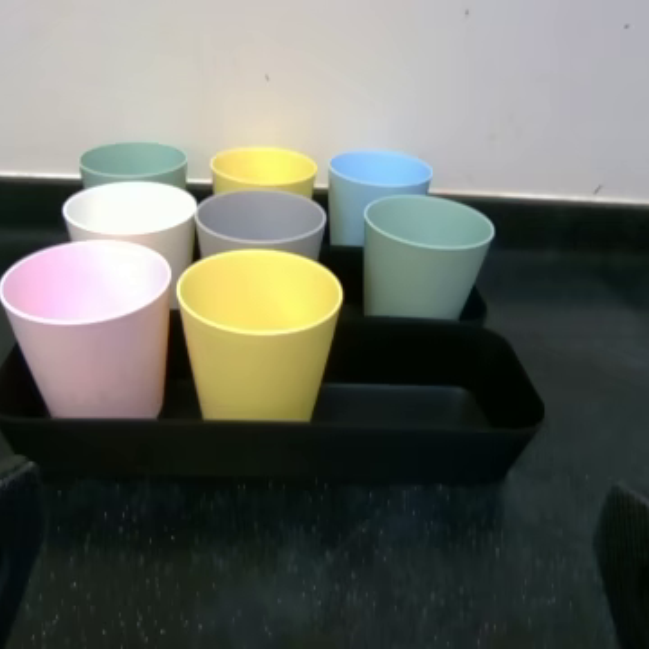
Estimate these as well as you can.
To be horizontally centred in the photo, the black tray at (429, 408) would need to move left.
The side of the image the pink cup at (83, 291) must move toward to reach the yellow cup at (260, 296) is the right.
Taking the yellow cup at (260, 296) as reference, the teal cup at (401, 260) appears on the right side in the photo.
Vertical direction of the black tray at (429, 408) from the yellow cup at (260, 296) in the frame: down
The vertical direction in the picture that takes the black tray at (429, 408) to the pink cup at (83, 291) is up.
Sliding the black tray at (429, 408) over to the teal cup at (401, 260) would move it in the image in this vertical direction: up.
